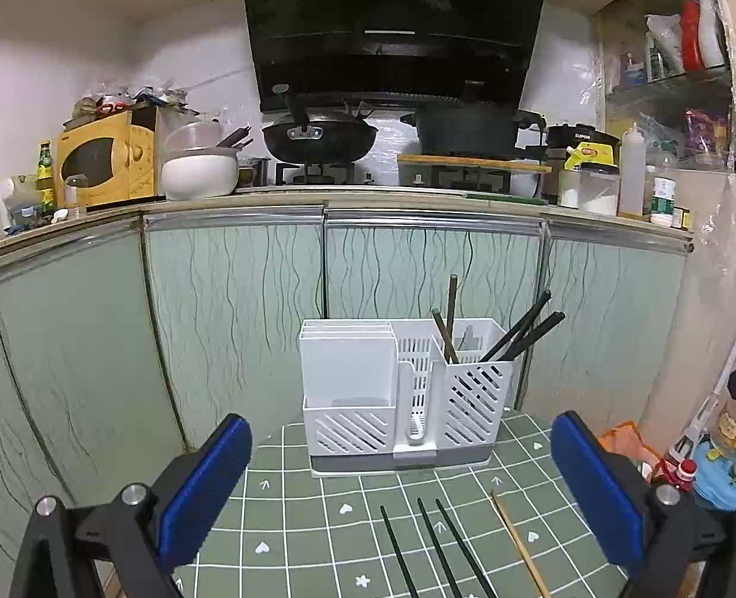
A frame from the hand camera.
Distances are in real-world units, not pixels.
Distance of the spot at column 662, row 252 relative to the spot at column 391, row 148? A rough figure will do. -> 0.92 m
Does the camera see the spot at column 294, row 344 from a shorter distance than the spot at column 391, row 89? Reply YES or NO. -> YES
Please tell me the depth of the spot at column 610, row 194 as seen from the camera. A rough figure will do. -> 0.69 m
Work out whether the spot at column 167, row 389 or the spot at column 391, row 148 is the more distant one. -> The spot at column 391, row 148
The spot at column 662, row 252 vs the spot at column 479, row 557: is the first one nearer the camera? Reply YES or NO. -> NO
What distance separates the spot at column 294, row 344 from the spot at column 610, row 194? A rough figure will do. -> 0.82 m
